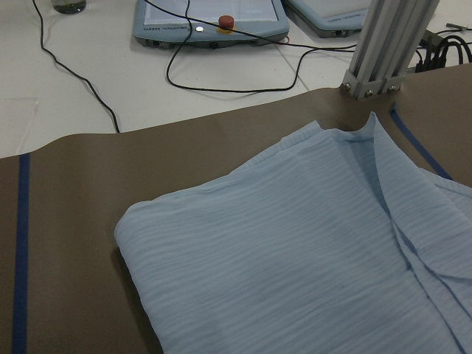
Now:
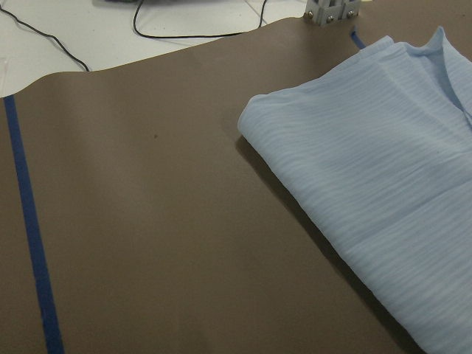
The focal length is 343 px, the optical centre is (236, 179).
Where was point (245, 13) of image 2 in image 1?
[281, 68]
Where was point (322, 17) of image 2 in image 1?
[360, 91]
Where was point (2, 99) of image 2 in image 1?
[18, 157]
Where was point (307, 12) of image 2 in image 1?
[345, 83]
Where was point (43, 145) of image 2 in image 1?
[48, 215]
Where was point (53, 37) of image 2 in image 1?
[86, 80]
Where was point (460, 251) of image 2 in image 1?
out of view
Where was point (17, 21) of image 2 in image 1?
[55, 61]
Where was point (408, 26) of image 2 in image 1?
[455, 106]
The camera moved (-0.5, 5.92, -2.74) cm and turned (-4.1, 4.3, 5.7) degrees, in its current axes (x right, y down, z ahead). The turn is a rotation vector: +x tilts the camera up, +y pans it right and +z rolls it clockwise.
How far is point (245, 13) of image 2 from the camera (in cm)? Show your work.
Same point in image 1: (281, 68)
Lens distortion: small
Corrected for the turn = (281, 68) rotated by (4.1, -4.3, -5.7) degrees = (243, 38)
Shift in y = 38 − 13 = 25 px
Pixels from centre = 38 − 179 = -141 px
Depth = (focal length × move down − pixels from centre × move ahead) / shift = (343 × 5.92 − (-141) × (-2.74)) / 25 = (2030.56 − 386.34) / 25 = 1644.22 / 25 = 65.8 cm
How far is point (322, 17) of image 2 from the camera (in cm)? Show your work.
Same point in image 1: (360, 91)
Lens distortion: small
Corrected for the turn = (360, 91) rotated by (4.1, -4.3, -5.7) degrees = (324, 56)
Shift in y = 56 − 17 = 39 px
Pixels from centre = 56 − 179 = -123 px
Depth = (focal length × move down − pixels from centre × move ahead) / shift = (343 × 5.92 − (-123) × (-2.74)) / 39 = (2030.56 − 337.02) / 39 = 1693.54 / 39 = 43.4 cm
